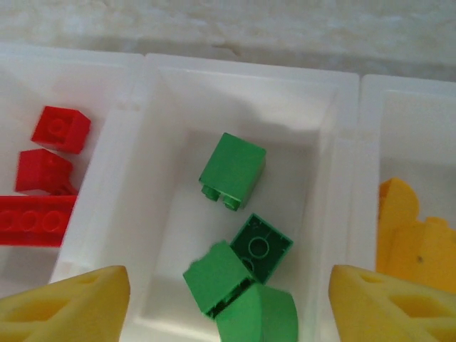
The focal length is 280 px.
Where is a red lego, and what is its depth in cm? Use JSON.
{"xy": [62, 128], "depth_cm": 22.0}
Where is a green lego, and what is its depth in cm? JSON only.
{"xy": [231, 172], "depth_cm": 18.2}
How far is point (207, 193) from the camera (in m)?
0.19
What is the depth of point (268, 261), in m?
0.17
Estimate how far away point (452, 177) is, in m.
0.20
